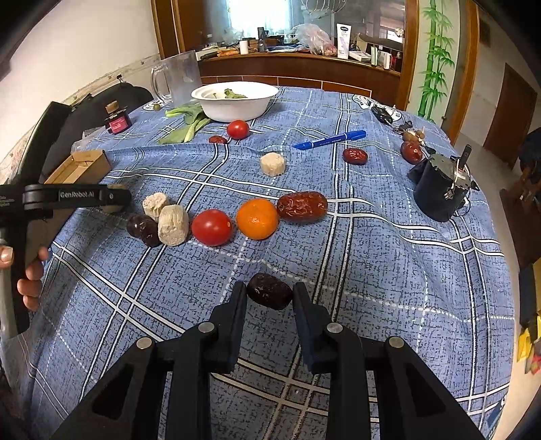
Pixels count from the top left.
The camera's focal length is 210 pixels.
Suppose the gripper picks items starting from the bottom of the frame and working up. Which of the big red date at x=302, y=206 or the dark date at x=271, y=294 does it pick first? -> The dark date
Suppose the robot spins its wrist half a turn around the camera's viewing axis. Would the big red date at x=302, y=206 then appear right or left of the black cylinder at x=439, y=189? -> Right
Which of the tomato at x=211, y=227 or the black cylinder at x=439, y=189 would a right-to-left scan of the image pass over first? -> The black cylinder
